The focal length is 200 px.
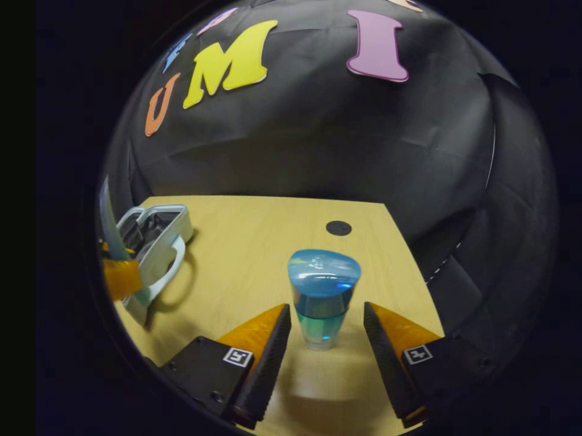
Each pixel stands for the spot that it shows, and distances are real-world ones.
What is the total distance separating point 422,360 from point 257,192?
66.0cm

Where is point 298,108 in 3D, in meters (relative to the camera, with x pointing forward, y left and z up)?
(0.496, -0.007, 0.361)

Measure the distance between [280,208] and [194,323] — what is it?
391 millimetres

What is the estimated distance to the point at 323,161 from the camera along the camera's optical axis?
1.877ft

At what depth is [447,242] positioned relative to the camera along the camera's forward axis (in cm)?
64.2

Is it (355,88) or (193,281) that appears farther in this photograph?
(355,88)

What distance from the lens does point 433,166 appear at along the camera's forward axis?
501 mm

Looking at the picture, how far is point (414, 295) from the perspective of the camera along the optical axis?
25.5 centimetres

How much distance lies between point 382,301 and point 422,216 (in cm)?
50.6

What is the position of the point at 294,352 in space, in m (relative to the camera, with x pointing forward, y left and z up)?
(0.195, 0.003, -0.189)

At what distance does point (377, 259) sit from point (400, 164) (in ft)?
1.229

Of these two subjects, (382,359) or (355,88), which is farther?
(355,88)

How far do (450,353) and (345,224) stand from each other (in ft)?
1.386

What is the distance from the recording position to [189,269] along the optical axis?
13.56 inches

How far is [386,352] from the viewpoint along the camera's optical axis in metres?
0.074

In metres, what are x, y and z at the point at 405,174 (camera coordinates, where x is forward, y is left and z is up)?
(0.539, -0.349, 0.165)

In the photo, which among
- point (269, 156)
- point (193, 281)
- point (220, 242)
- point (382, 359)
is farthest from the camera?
point (269, 156)

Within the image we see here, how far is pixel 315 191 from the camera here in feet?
2.059

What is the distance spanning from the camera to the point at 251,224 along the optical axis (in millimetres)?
481

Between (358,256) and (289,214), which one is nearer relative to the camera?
(358,256)

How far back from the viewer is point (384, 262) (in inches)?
13.17

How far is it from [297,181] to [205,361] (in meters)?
0.598

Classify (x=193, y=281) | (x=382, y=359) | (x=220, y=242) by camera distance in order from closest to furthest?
(x=382, y=359)
(x=193, y=281)
(x=220, y=242)
